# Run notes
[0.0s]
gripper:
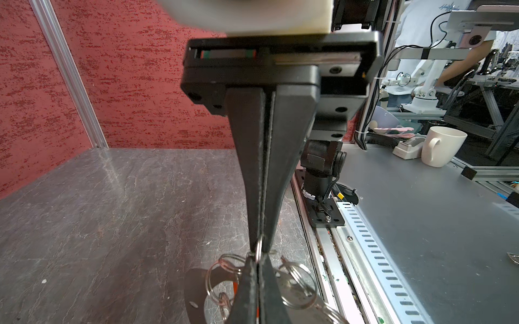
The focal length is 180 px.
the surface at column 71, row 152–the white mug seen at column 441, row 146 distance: 117.5 cm
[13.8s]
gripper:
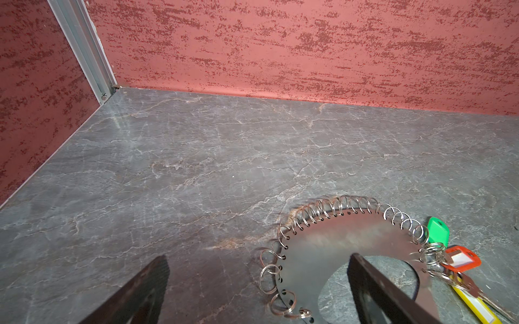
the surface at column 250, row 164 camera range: 26.9 cm
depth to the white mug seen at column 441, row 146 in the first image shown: 53.2 cm
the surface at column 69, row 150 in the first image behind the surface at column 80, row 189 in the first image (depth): 14.9 cm
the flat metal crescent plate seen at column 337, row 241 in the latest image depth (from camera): 20.4 cm
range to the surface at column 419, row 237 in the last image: 21.9 cm
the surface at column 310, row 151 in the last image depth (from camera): 30.4 cm
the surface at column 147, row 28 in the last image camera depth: 34.1 cm
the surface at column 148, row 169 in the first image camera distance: 55.2 cm
